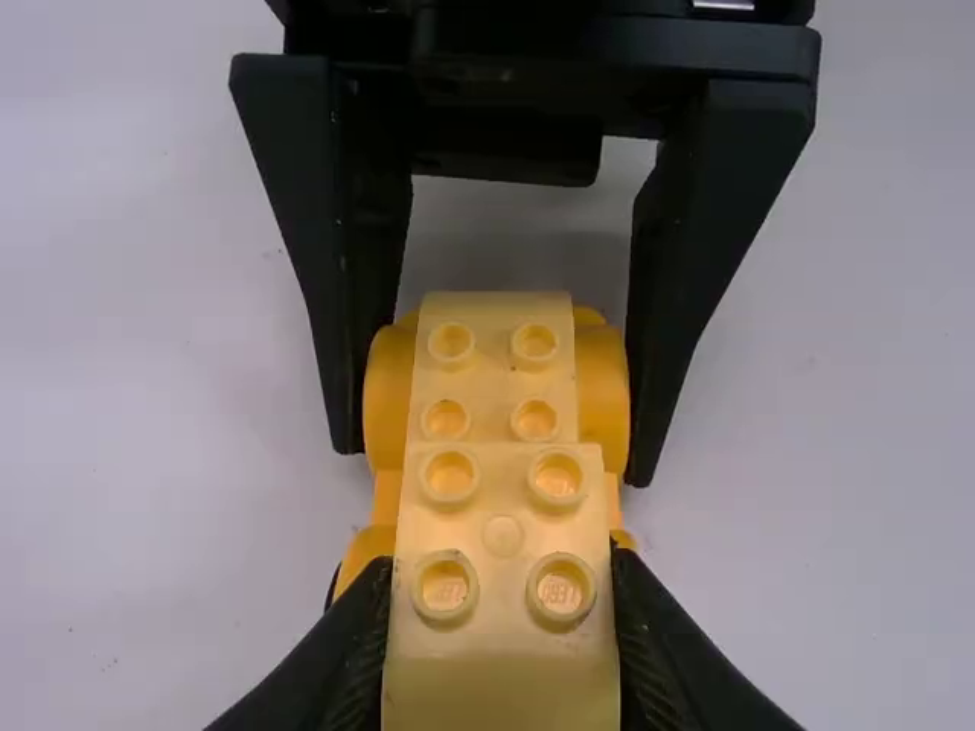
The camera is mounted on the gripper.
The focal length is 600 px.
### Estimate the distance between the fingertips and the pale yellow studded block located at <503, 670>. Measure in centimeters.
roughly 1.5 cm

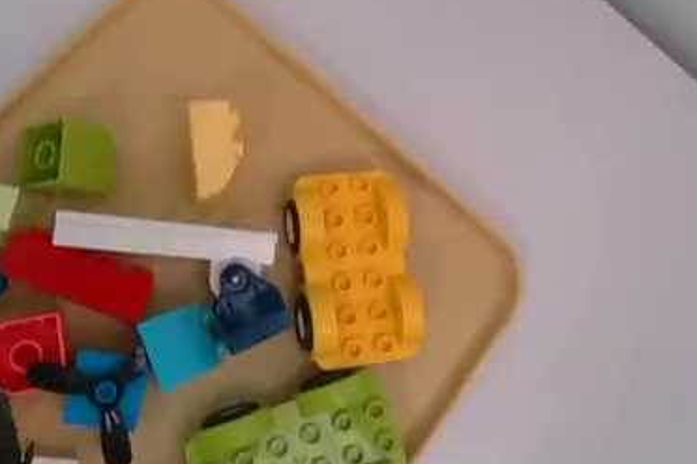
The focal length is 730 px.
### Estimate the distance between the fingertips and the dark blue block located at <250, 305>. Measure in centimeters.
roughly 25.1 cm

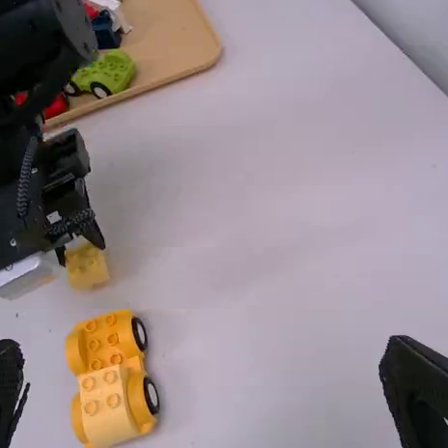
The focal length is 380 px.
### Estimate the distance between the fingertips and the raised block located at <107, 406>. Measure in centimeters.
roughly 19.8 cm

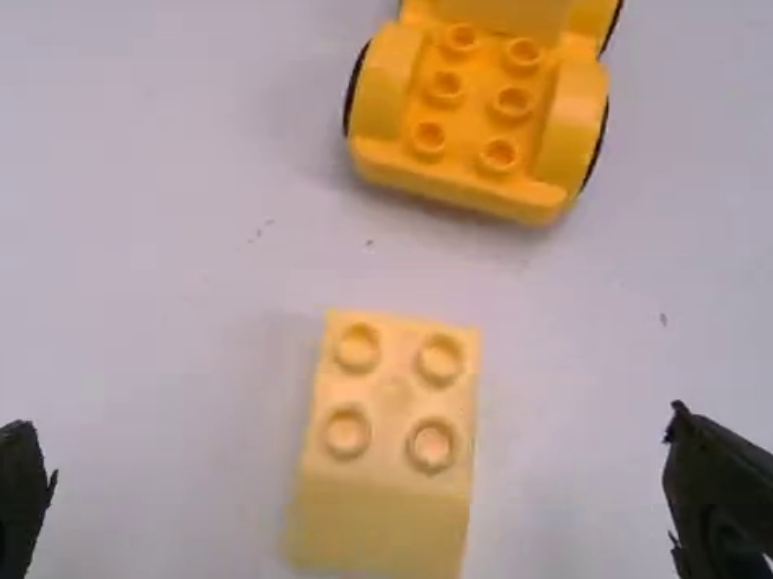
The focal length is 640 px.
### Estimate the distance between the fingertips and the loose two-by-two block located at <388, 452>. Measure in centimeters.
roughly 2.5 cm

